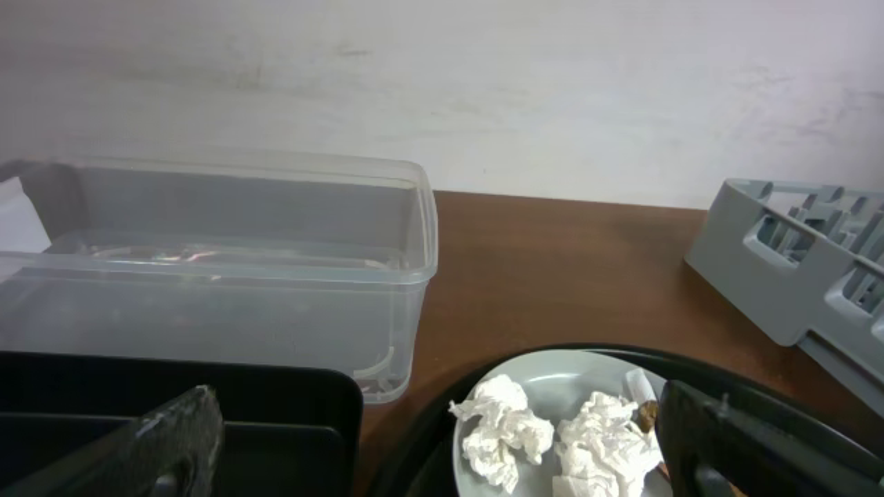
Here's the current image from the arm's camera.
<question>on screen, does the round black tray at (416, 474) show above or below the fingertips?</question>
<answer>In the image, the round black tray at (416, 474) is below the fingertips.</answer>
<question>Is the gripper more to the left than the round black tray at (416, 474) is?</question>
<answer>no</answer>
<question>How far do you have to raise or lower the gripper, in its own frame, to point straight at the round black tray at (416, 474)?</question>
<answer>The gripper should go 160 millimeters down.</answer>
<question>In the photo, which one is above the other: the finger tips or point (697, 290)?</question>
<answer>Point (697, 290) appears above the finger tips in the photo.</answer>
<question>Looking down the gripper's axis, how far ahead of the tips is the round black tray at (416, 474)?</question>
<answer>105 millimeters or so.</answer>
